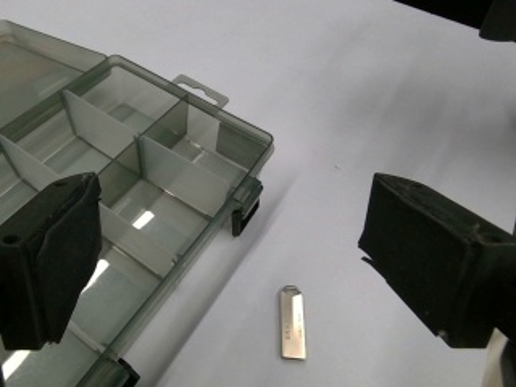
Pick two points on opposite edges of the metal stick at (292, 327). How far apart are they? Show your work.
Real span ≈ 3.8 cm
Endpoints: (290, 286), (294, 358)
Span in pixels = √((294 − 290)² + (358 − 286)²) = 72 px
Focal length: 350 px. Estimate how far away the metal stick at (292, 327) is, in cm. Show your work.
Distance from the camera = focal length × real span / span in pixels = 350 × 3.8 / 72 = 18.5 cm
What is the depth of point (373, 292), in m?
0.206
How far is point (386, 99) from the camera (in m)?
0.309
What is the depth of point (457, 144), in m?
0.284
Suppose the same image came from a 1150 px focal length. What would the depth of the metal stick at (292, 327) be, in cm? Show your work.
Distance from the camera = focal length × real span / span in pixels = 1150 × 3.8 / 72 = 60.7 cm
